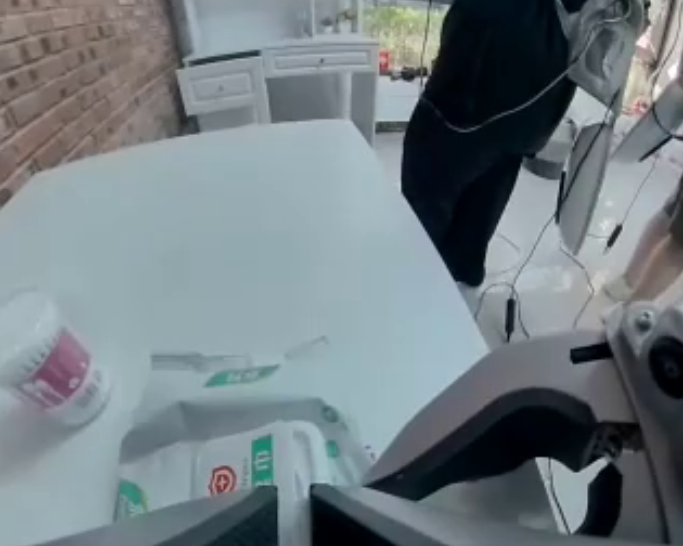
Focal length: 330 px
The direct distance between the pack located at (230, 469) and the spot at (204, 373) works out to 1.9 inches.
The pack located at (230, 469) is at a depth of 4.5 inches.
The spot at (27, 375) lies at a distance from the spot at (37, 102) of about 30.2 inches.
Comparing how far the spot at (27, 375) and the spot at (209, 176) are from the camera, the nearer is the spot at (27, 375).
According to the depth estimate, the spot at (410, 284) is 10.1 inches from the camera.
